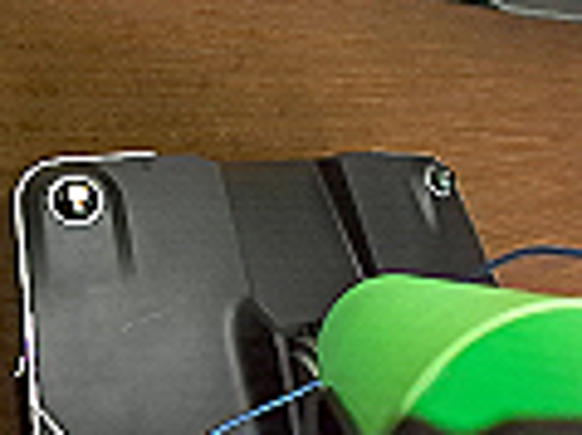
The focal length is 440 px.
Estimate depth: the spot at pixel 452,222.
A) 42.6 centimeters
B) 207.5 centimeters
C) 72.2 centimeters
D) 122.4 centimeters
C)
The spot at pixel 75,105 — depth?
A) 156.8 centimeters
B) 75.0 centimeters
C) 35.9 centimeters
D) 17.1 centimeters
B)
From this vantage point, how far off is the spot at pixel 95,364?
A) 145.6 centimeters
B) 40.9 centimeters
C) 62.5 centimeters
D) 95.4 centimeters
B)
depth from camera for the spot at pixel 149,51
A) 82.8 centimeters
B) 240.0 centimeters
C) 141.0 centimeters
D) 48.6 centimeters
A)
